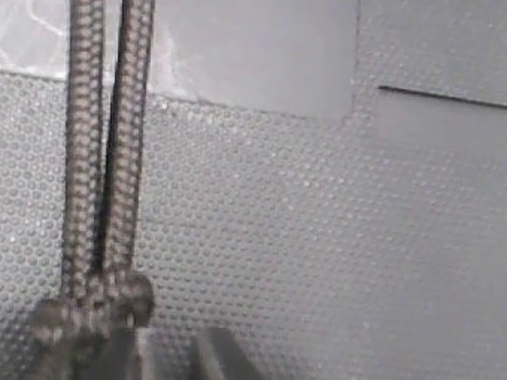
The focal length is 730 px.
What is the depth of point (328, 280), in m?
0.142
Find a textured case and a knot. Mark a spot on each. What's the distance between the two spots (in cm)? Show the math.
Textured case: at (416, 224), depth ≈ 14.8 cm
Knot: at (118, 298), depth ≈ 12.8 cm
Gap in the image plane ≈ 6.0 cm
Depth gap = 14.8 - 12.8 = 2.0 cm
Straight-line distance = √(gap in the image plane² + depth gap²) = √(6.0² + 2.0²) = 6.3 cm
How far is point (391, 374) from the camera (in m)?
0.141
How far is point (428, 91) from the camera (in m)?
0.154
